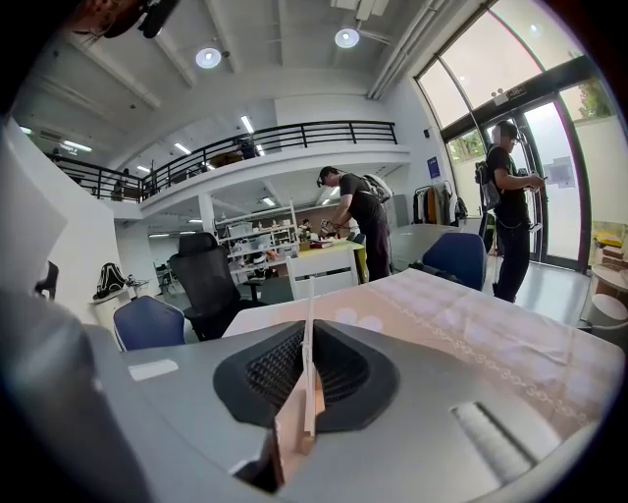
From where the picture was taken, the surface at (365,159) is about 10.3 ft away.
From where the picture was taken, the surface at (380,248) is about 5.0 ft away.
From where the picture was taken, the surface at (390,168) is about 12.8 ft away.
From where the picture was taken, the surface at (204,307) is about 3.3 ft away.
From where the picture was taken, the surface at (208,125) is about 11.7 ft away.
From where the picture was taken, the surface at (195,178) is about 9.1 ft away.
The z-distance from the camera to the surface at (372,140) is 10.9 ft.
